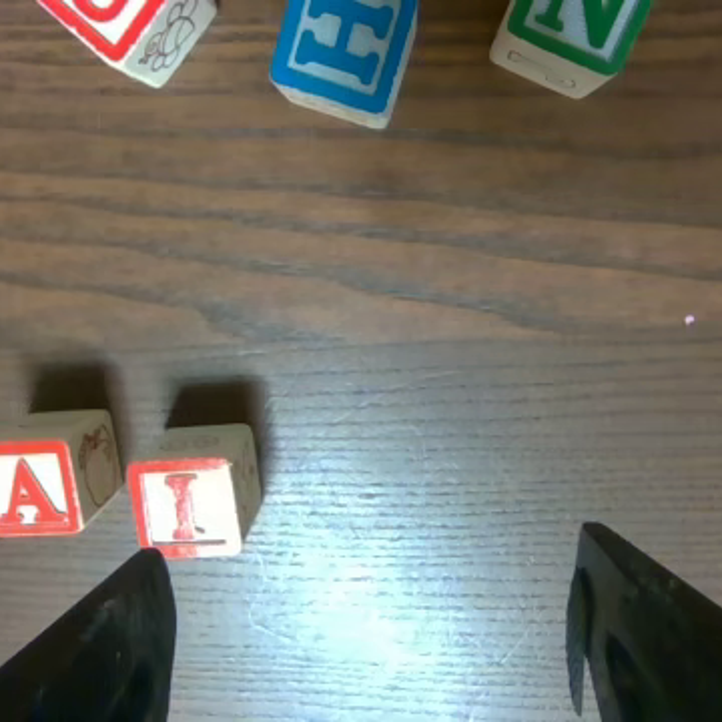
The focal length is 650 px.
- nearest fingertip candidate the blue block seen at x=345, y=37 vs the cube seen at x=193, y=484: the cube
